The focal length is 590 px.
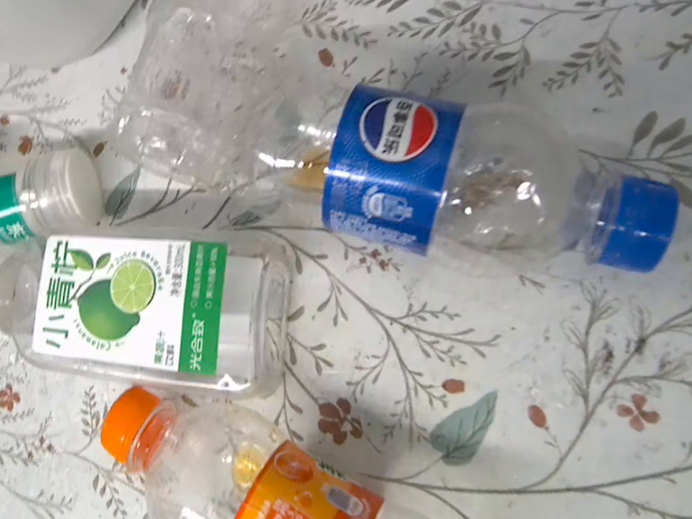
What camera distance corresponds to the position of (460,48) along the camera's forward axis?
28.6cm

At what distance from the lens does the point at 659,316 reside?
0.257 metres

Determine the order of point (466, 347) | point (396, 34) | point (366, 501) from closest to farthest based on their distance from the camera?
1. point (366, 501)
2. point (466, 347)
3. point (396, 34)

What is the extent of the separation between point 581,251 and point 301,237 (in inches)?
4.45

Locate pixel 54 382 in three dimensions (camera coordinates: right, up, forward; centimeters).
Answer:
(-15.5, -6.2, 29.0)

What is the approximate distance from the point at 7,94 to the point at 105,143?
0.269 feet

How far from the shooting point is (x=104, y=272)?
0.825ft

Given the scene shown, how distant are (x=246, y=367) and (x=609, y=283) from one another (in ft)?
0.474

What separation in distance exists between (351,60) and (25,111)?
0.194 m

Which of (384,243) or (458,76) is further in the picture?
(458,76)

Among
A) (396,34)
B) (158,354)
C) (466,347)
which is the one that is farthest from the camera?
(396,34)

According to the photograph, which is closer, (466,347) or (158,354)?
(158,354)

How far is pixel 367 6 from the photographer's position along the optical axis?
0.296 meters

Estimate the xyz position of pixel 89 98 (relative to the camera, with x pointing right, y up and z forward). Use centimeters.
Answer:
(-14.9, 8.7, 31.5)

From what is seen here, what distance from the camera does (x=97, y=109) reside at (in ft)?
1.027

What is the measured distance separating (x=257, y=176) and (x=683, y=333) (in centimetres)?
17.7

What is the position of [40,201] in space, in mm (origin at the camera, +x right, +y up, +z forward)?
(-151, 27, 265)

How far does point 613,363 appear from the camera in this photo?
0.843 feet

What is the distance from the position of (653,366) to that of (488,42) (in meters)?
0.140

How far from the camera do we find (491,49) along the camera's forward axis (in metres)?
0.284

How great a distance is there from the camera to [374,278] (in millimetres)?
276

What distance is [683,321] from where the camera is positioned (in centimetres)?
25.6

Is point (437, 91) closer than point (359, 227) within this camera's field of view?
No
